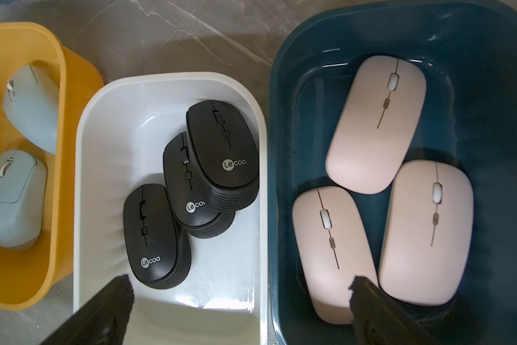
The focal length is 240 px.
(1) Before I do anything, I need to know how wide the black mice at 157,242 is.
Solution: Somewhere near 5.9 centimeters.
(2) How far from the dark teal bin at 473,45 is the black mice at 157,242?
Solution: approx 29.1 centimeters
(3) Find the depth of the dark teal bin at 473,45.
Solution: Roughly 17.3 centimeters.
